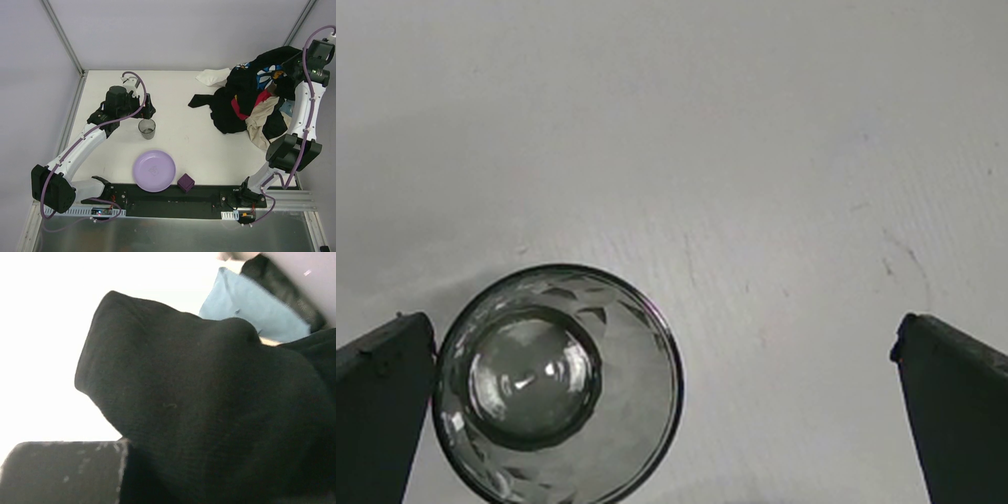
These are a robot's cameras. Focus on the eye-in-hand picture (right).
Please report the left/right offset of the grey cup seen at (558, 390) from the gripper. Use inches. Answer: About 1.8 inches left.
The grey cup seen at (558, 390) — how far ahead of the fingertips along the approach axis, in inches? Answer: About 3.2 inches, forward only.
